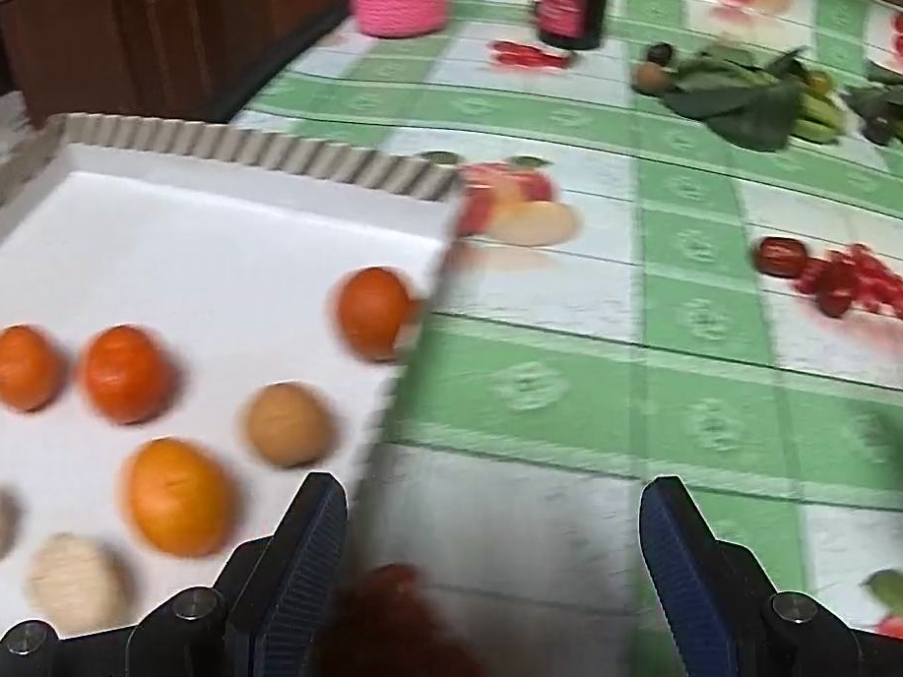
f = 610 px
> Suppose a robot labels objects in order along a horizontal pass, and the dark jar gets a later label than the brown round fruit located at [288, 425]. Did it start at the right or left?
left
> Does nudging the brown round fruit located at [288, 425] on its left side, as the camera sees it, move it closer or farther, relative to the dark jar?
closer
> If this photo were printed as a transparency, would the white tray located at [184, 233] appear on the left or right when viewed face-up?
left
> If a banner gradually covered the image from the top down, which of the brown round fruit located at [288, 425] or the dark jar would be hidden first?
the dark jar
